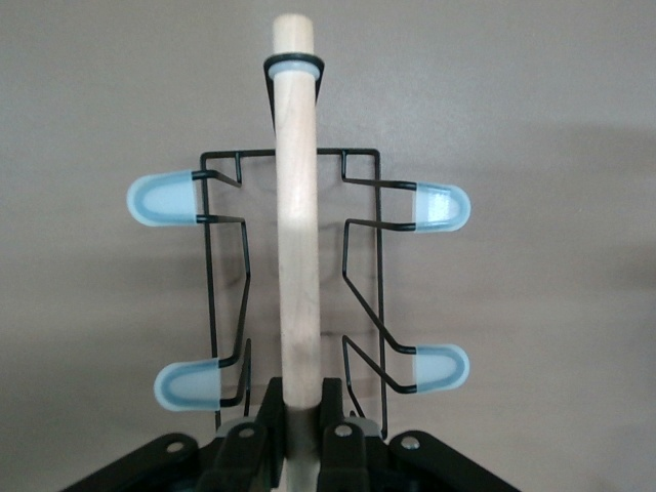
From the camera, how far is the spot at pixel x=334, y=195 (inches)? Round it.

12 inches

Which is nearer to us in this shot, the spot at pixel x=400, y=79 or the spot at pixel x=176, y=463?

the spot at pixel x=176, y=463

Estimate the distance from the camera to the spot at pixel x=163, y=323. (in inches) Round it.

13 inches

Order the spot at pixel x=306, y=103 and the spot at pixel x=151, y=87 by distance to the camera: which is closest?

the spot at pixel x=306, y=103

